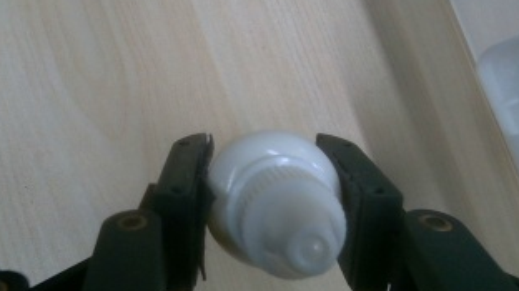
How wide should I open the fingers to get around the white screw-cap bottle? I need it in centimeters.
3
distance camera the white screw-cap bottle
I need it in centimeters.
7
